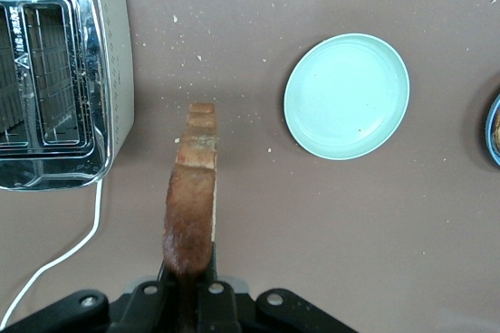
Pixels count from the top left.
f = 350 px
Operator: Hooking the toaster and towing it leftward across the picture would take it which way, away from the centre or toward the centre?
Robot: away from the centre
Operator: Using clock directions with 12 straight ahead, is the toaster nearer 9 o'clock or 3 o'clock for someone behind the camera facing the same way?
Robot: 9 o'clock
